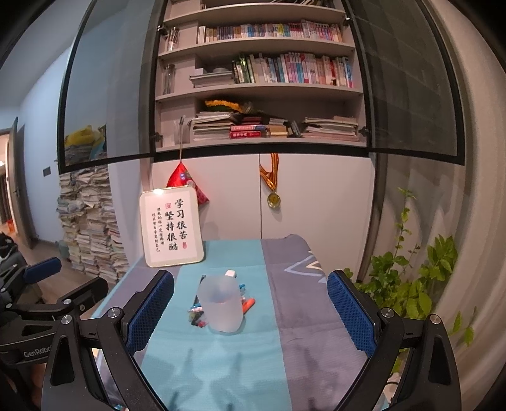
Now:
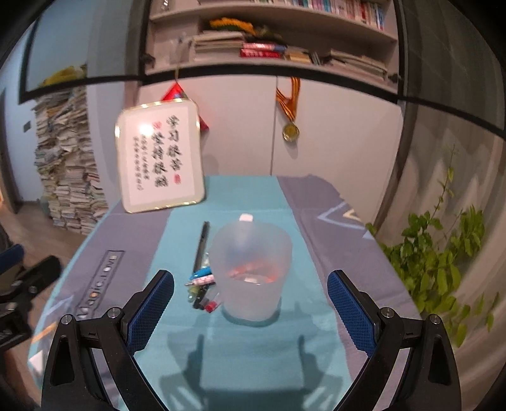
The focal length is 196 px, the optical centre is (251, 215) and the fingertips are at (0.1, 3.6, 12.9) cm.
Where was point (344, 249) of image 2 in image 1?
[299, 292]
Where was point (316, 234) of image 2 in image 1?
[279, 282]
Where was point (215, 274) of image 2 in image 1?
[202, 306]
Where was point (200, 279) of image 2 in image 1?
[196, 308]
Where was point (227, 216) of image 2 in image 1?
[219, 271]
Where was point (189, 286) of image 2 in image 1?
[190, 312]
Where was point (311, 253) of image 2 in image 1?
[272, 295]
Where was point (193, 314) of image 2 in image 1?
[190, 329]
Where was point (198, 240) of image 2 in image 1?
[197, 287]
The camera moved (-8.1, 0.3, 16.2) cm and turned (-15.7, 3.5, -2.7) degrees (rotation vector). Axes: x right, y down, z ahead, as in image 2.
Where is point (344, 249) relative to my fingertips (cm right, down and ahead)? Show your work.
Match in image 1: (299, 292)
Lens distortion: too large to triangulate
Estimated depth ≈ 31.1 cm
Right of the camera ≈ 16.3 cm
Down from the camera ≈ 5.9 cm
From the fingertips = (right, down, depth) − fingertips = (16.3, 5.9, 31.1) − (0.1, 3.6, 12.9) = (16.2, 2.3, 18.2) cm
Between the fingers? no
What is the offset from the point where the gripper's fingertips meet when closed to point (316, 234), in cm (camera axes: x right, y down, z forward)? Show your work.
Match in image 1: (279, 282)
Lens distortion: small
Without the rotation = (279, 282) rotated by (15.7, -3.5, 2.7) degrees = (264, 227)
Parallax in x = 264 − 316 = -52 px
Pixels from centre = 264 − 251 = 13 px
Depth = (focal length × move right − pixels from centre × move ahead) ÷ parallax = (196 × (-8.1) − 13 × 16.2) ÷ (-52) = (-1587.6 − 210.6) ÷ (-52) = -1798.2 ÷ (-52) = 34.6 cm
Right of the camera ≈ 12.0 cm
Down from the camera ≈ 3.4 cm
From the fingertips = (right, down, depth) − fingertips = (12.0, 3.4, 34.6) − (0.1, 3.6, 12.9) = (11.9, -0.2, 21.7) cm
Between the fingers? no
